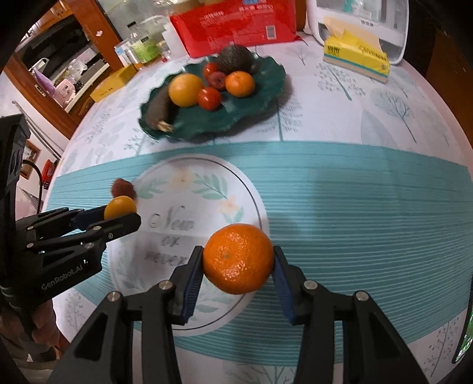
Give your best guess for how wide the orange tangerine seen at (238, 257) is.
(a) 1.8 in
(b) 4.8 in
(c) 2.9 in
a
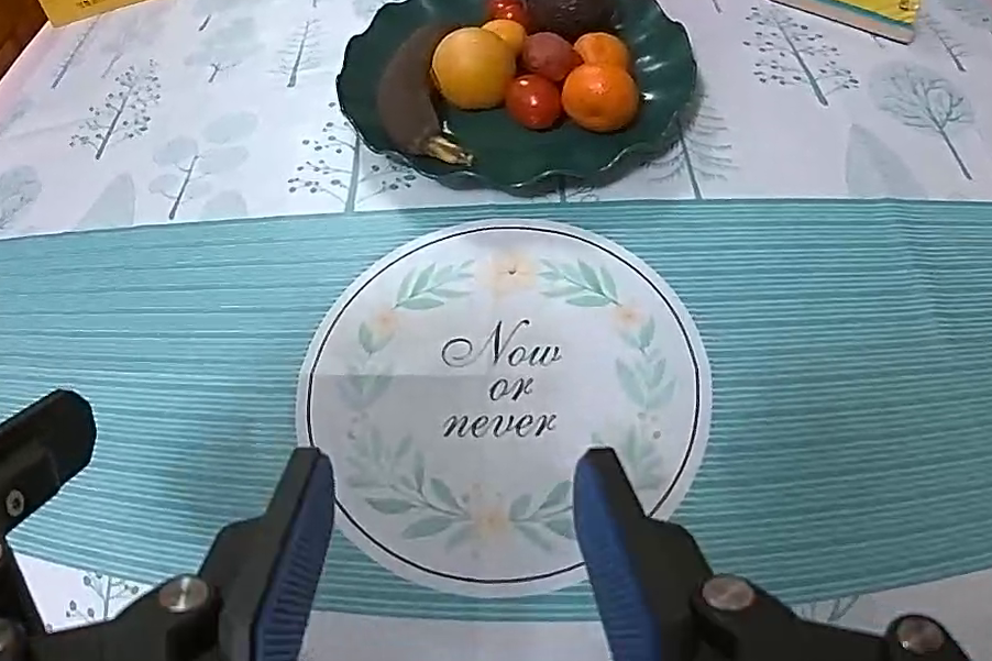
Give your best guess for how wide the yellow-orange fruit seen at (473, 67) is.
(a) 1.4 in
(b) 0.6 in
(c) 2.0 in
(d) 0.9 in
c
